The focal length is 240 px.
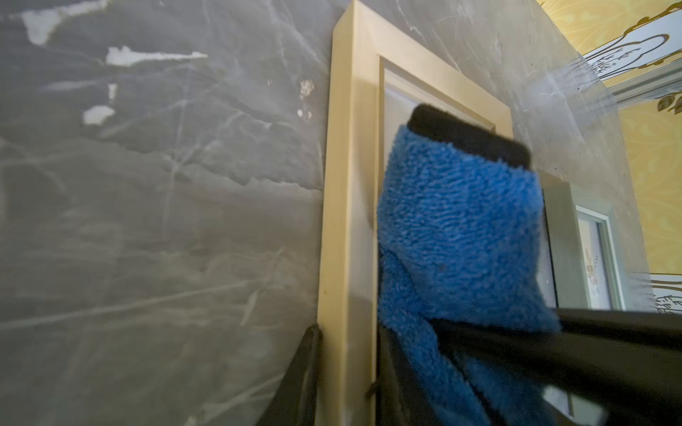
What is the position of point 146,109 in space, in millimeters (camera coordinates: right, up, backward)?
(-64, 30, -78)

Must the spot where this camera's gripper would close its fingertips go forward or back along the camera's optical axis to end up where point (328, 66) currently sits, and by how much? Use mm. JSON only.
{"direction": "forward", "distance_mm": 23}

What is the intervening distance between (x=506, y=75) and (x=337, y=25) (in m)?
0.210

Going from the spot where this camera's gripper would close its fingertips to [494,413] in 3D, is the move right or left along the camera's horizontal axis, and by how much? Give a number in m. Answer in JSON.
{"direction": "right", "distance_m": 0.052}

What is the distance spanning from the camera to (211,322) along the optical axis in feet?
0.261

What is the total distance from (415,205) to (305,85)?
0.073 meters

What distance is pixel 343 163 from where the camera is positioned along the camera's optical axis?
9.8 centimetres

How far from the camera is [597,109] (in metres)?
0.417

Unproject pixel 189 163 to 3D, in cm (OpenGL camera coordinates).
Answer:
(-5.3, 1.4, -8.2)

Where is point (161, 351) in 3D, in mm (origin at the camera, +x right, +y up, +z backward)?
(-55, -41, -73)

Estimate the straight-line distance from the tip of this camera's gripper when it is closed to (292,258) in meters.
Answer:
0.037

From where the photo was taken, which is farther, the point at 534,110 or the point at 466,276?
the point at 534,110

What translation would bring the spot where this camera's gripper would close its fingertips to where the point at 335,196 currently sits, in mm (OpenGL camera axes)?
(-2, 55, -4)

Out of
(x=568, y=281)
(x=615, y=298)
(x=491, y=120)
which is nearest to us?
(x=491, y=120)

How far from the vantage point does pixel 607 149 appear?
0.406 m

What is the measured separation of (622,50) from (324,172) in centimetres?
65.9

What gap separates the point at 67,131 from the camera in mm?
68

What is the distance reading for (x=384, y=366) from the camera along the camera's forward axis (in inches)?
3.02

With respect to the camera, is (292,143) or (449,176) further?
(292,143)

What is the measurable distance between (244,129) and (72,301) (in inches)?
2.73

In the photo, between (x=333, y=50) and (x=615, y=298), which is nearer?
(x=333, y=50)

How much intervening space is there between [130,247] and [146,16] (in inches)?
2.89

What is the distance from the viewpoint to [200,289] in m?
0.079

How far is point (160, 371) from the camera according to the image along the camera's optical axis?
72 millimetres

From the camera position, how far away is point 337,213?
0.096 meters

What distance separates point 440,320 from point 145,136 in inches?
4.57

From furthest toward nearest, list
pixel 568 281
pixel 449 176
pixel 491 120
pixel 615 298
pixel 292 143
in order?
pixel 615 298 > pixel 568 281 > pixel 491 120 > pixel 292 143 > pixel 449 176
